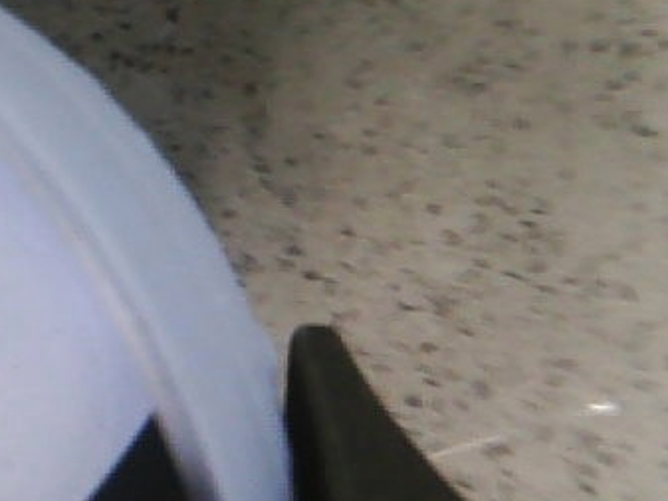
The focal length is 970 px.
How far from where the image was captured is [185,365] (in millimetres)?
85

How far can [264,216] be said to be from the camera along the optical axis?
0.176 m

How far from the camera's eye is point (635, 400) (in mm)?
178

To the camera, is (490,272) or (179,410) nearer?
(179,410)

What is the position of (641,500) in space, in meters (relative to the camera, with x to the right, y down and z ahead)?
(0.053, 0.043, 0.179)

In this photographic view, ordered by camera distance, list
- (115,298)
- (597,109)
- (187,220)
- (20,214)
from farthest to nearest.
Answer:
(597,109), (20,214), (187,220), (115,298)

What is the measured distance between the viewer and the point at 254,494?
87mm

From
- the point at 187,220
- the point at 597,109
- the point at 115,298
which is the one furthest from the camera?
the point at 597,109

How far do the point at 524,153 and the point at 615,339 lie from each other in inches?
1.42

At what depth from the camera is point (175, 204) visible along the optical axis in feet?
0.364

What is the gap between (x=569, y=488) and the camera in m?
0.179

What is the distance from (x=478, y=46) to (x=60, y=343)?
0.292 feet

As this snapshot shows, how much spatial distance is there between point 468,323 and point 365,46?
0.174 feet

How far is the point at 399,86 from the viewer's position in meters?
0.175

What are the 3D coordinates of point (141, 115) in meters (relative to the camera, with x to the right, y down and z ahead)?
(-0.035, -0.024, 0.174)

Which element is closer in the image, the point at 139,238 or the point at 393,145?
the point at 139,238

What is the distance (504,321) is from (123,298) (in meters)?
0.105

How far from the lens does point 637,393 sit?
0.584 ft

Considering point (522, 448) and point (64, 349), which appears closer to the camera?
point (64, 349)

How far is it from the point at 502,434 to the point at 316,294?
0.133 ft

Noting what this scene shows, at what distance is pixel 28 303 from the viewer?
0.158m

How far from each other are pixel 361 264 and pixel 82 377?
5.3cm

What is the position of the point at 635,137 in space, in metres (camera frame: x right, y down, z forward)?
(0.053, -0.020, 0.175)
